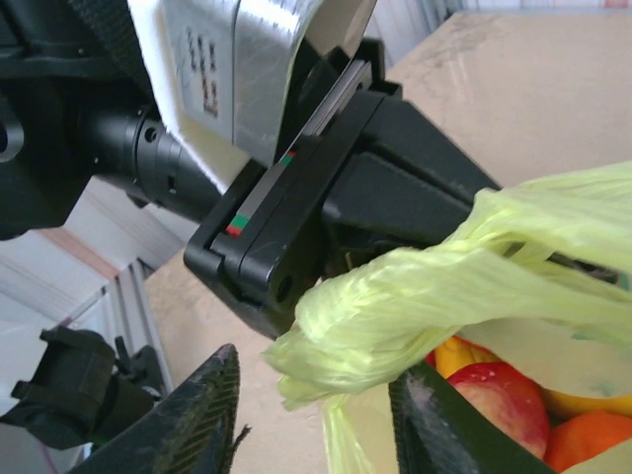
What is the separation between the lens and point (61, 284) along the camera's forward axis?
633mm

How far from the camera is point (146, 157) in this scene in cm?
14.2

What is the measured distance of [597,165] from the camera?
36.2 cm

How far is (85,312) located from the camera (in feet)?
2.096

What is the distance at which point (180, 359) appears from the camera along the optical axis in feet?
1.527

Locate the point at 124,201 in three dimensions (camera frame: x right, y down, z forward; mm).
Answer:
(-304, -53, 623)

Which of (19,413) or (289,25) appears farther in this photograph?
(19,413)

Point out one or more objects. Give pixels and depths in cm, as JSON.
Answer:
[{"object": "red fruit", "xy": [493, 400], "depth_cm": 20.4}]

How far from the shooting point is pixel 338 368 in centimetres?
8.3

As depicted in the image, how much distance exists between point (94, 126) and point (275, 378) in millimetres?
300

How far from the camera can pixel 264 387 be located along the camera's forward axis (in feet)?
1.263

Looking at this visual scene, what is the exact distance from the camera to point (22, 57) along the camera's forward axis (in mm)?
126

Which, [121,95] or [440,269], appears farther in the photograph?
[121,95]

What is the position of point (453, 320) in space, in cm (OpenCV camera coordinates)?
(2.8, 1.7, 7.7)

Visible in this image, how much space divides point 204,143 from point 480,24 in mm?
684

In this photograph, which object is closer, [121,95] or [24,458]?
[121,95]

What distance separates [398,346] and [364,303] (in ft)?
0.042

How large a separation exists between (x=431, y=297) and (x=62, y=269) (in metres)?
0.696
